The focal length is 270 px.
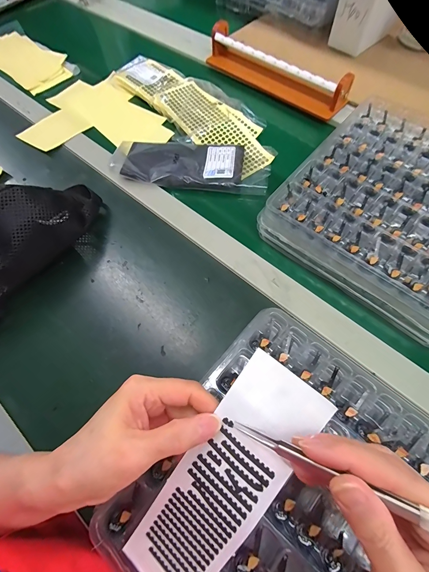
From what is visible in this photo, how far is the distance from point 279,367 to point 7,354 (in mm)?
333

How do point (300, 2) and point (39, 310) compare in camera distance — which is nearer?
point (39, 310)

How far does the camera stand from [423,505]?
12.6 centimetres

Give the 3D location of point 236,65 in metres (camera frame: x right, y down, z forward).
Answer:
(0.043, -0.436, 0.538)

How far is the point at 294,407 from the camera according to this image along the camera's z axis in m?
0.18

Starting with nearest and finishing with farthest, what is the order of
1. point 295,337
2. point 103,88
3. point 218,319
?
1. point 295,337
2. point 218,319
3. point 103,88

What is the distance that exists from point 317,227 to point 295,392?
21.7 centimetres

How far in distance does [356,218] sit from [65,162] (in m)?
0.46

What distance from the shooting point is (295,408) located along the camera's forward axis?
0.589ft

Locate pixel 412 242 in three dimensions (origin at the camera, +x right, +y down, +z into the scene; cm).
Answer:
(22.3, -4.9, 30.7)

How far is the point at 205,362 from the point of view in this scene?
314mm

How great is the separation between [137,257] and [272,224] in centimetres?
19.3

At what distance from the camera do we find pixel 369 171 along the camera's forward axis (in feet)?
1.16

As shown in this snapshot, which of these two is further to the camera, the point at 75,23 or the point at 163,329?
the point at 75,23

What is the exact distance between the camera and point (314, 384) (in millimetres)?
266

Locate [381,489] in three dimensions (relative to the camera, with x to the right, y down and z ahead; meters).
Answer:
(0.082, 0.100, 0.134)

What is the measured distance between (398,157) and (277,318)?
0.28 meters

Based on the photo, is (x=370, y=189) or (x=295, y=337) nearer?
(x=295, y=337)

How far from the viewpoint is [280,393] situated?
0.19 metres

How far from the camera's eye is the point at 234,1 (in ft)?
2.25

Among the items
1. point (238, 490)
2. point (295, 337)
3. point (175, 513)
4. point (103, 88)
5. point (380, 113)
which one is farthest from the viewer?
point (103, 88)

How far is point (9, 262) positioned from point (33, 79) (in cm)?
52.6

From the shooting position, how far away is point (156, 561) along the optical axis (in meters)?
0.20
